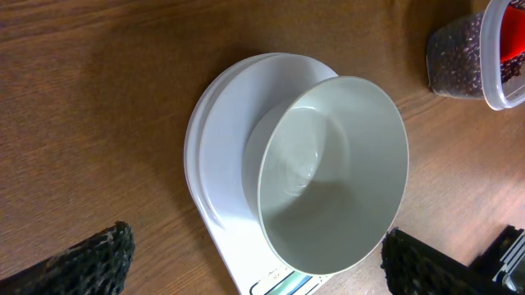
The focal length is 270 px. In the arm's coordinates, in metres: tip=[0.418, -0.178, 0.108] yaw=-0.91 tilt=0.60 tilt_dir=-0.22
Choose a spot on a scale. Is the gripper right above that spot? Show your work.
Scale: at (218, 147)
Going straight down, the gripper lands at: (199, 190)
Error right in the picture: about 0.012 m
Error up in the picture: about 0.026 m
Picture right, in the arm's axes = (cos(yaw), sin(yaw)) = (cos(-0.91), sin(-0.91)) = (0.614, -0.790)
Picture up, in the arm's axes = (-sin(yaw), cos(yaw)) = (0.790, 0.614)
Move = error right * picture right + error up * picture up = 0.012 * (0.614, -0.790) + 0.026 * (0.790, 0.614) = (0.028, 0.006) m
New position = tip + move = (0.418, -0.178) + (0.028, 0.006) = (0.446, -0.172) m
Length of the move = sqrt(0.028^2 + 0.006^2) = 0.029 m
Lined up (within 0.02 m)? 0.029 >= 0.02, so no
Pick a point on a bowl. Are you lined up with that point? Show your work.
Bowl: at (329, 188)
Going straight down, the gripper lands at: (199, 190)
Error right in the picture: about 0.101 m
Error up in the picture: about -0.009 m
Picture right, in the arm's axes = (cos(yaw), sin(yaw)) = (cos(-0.91), sin(-0.91)) = (0.614, -0.790)
Picture up, in the arm's axes = (-sin(yaw), cos(yaw)) = (0.790, 0.614)
Move = error right * picture right + error up * picture up = 0.101 * (0.614, -0.790) + (-0.009) * (0.790, 0.614) = (0.055, -0.085) m
New position = tip + move = (0.418, -0.178) + (0.055, -0.085) = (0.473, -0.263) m
Length of the move = sqrt(0.055^2 + (-0.085)^2) = 0.101 m
Lined up (within 0.02 m)? 0.101 >= 0.02, so no
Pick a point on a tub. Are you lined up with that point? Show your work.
Tub: at (492, 82)
Going straight down, the gripper lands at: (199, 190)
Error right in the picture: about 0.282 m
Error up in the picture: about 0.085 m
Picture right, in the arm's axes = (cos(yaw), sin(yaw)) = (cos(-0.91), sin(-0.91)) = (0.614, -0.790)
Picture up, in the arm's axes = (-sin(yaw), cos(yaw)) = (0.790, 0.614)
Move = error right * picture right + error up * picture up = 0.282 * (0.614, -0.790) + 0.085 * (0.790, 0.614) = (0.240, -0.171) m
New position = tip + move = (0.418, -0.178) + (0.240, -0.171) = (0.658, -0.349) m
Length of the move = sqrt(0.240^2 + (-0.171)^2) = 0.295 m
Lined up (within 0.02 m)? 0.295 >= 0.02, so no
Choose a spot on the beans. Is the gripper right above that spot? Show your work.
Beans: at (455, 56)
Going straight down, the gripper lands at: (199, 190)
Error right in the picture: about 0.279 m
Error up in the picture: about 0.116 m
Picture right, in the arm's axes = (cos(yaw), sin(yaw)) = (cos(-0.91), sin(-0.91)) = (0.614, -0.790)
Picture up, in the arm's axes = (-sin(yaw), cos(yaw)) = (0.790, 0.614)
Move = error right * picture right + error up * picture up = 0.279 * (0.614, -0.790) + 0.116 * (0.790, 0.614) = (0.263, -0.149) m
New position = tip + move = (0.418, -0.178) + (0.263, -0.149) = (0.681, -0.327) m
Length of the move = sqrt(0.263^2 + (-0.149)^2) = 0.302 m
Lined up (within 0.02 m)? 0.302 >= 0.02, so no
